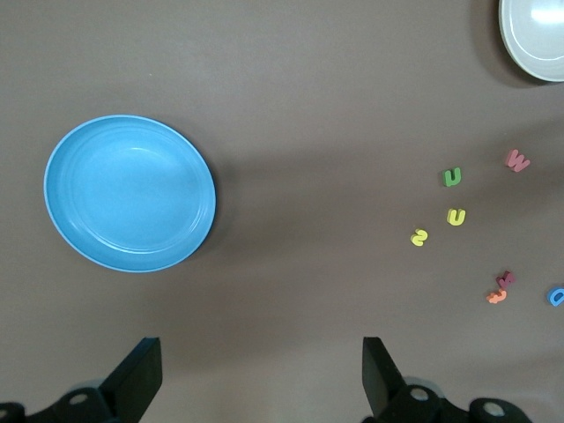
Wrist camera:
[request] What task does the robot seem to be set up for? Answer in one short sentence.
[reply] It seems to be set up to sort or move small coloured letters, perhaps onto a plate.
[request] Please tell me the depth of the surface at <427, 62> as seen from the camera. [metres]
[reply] 0.436 meters
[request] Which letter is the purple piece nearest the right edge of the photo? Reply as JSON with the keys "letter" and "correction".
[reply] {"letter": "O", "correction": "The piece nearest the right edge is blue, not purple."}
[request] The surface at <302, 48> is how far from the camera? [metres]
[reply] 0.412 meters
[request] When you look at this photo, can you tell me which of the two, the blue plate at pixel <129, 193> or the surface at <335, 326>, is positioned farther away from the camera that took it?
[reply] The surface at <335, 326>
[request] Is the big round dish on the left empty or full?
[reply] Empty
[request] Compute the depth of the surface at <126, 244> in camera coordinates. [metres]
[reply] 0.446 meters
